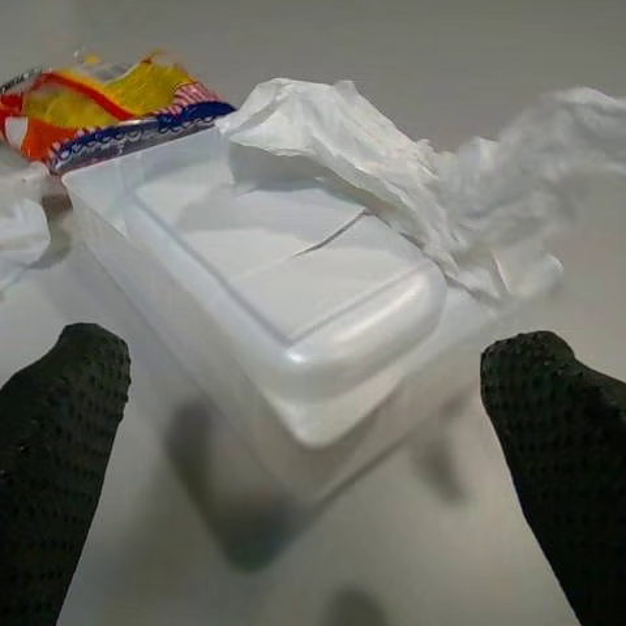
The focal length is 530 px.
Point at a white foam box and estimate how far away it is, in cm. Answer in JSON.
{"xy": [313, 322], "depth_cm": 13.7}
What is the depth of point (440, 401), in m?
0.149
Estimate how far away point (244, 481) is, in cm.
13.5
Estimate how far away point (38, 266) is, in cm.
19.8
